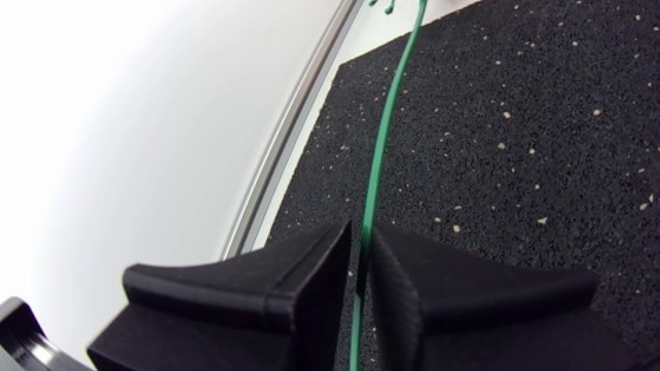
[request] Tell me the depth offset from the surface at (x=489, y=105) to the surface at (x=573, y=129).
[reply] -69 millimetres
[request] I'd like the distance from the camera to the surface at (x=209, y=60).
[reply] 524 millimetres
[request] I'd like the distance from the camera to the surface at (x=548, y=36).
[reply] 185 millimetres
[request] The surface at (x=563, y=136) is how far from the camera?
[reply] 156 millimetres
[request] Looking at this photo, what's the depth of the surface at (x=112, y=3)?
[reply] 409 millimetres
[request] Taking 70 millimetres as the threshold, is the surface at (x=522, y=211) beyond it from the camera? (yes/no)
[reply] yes
